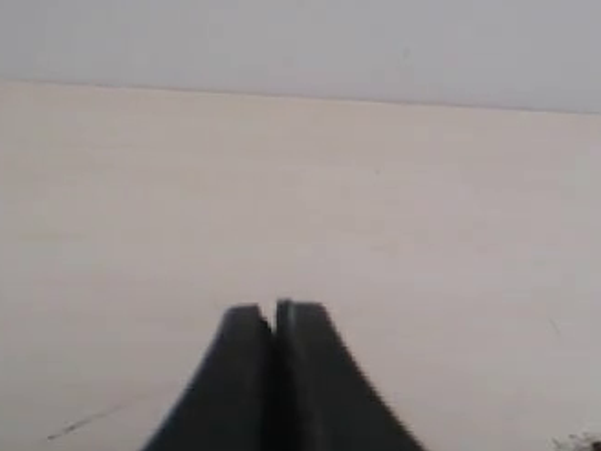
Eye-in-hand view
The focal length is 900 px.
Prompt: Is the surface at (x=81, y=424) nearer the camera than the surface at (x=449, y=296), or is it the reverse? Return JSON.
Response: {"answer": "surface at (x=81, y=424)"}

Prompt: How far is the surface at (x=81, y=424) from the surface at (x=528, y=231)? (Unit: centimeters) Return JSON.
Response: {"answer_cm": 32.3}

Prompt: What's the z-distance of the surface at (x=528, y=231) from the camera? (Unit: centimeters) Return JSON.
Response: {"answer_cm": 59.7}

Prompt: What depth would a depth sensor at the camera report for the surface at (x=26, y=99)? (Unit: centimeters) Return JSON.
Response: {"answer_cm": 66.8}

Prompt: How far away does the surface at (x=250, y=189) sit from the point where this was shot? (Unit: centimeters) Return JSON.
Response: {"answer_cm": 59.5}

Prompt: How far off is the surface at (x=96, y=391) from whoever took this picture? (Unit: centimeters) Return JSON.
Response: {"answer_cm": 41.8}

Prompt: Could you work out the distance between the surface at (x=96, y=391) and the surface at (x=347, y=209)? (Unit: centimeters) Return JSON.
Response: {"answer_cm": 22.9}

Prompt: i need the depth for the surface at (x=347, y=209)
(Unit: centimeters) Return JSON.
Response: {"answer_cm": 59.1}

